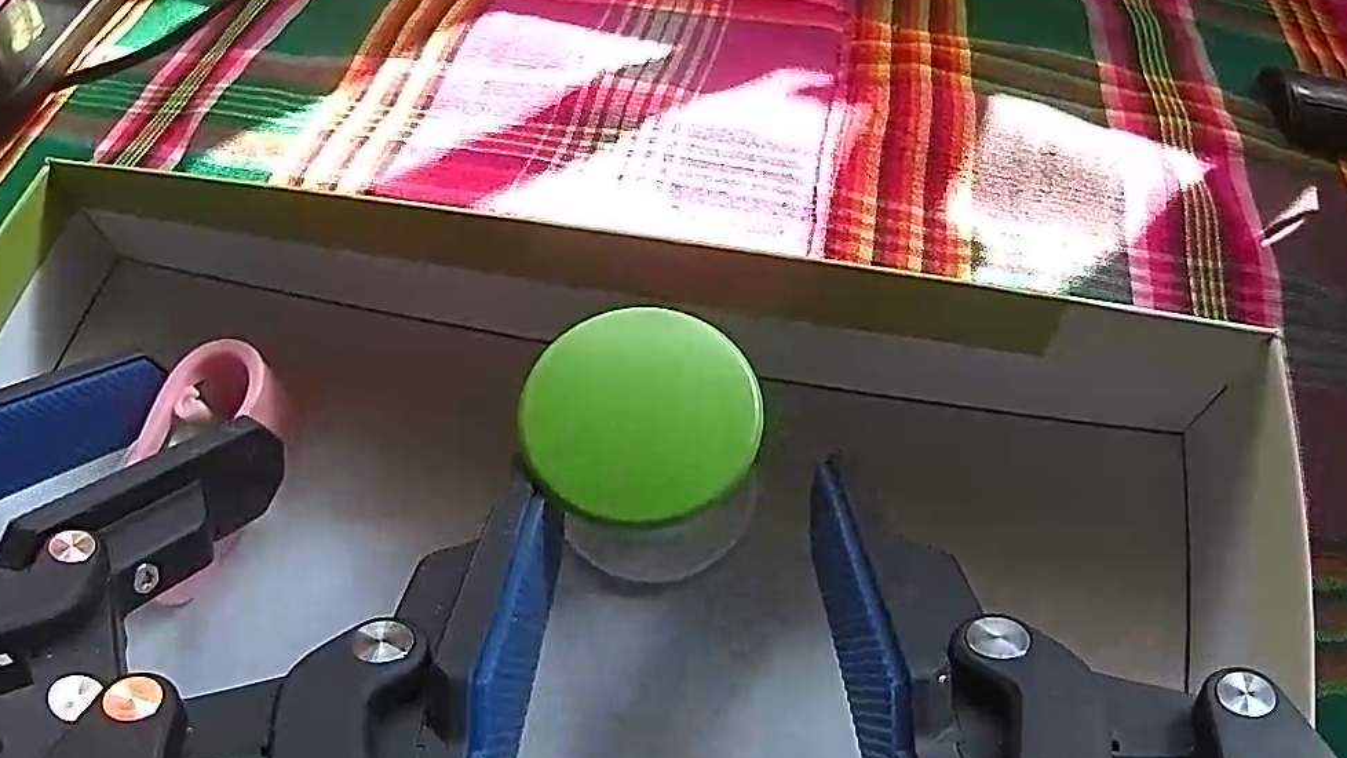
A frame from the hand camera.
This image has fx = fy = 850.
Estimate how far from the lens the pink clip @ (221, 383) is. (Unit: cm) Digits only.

14.0

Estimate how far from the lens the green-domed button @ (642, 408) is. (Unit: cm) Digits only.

11.2

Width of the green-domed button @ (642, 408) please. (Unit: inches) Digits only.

1.3

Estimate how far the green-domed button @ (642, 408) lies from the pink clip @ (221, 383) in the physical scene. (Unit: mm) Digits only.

85

